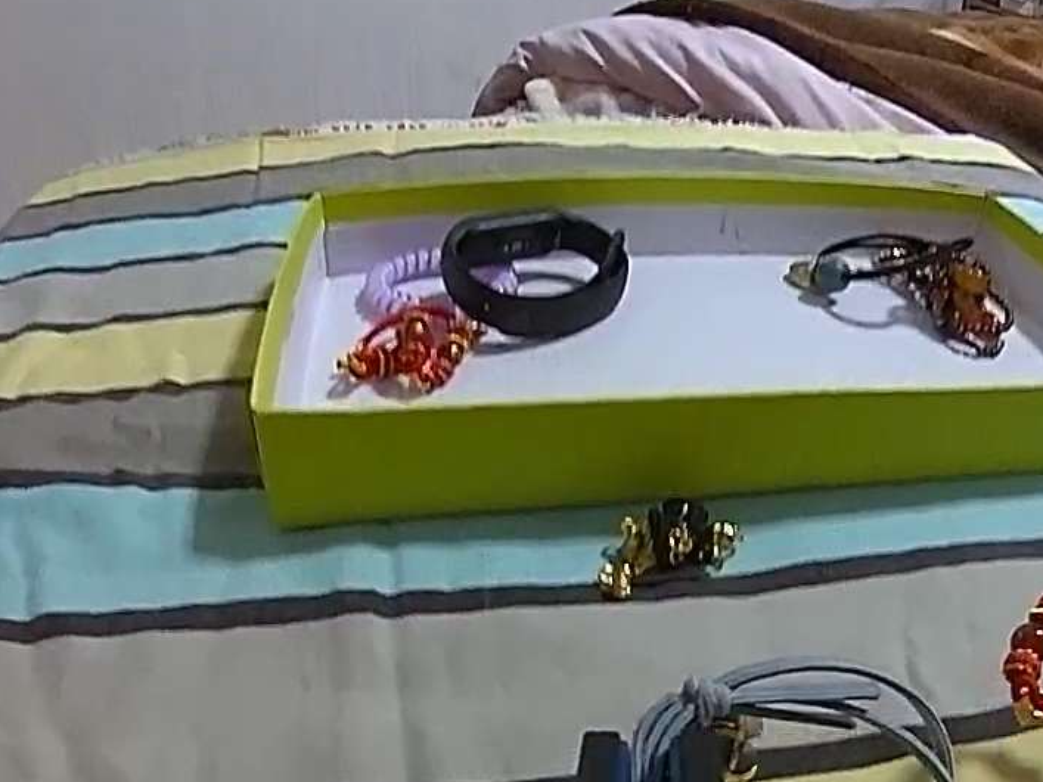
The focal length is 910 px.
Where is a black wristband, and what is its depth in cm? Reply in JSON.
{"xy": [480, 242], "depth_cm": 29.4}
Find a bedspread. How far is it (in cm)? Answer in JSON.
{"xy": [30, 742], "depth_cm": 15.8}
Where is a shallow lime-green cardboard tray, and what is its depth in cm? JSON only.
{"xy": [332, 462], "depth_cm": 20.3}
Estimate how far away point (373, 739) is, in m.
0.172
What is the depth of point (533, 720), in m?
0.180
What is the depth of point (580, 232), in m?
0.312
